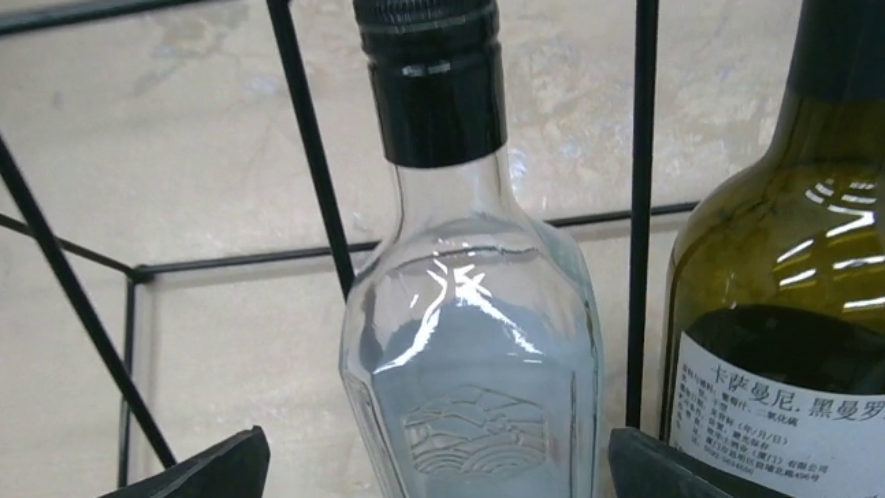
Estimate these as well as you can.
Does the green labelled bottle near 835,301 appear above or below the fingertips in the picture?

Above.

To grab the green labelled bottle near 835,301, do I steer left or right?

Right.

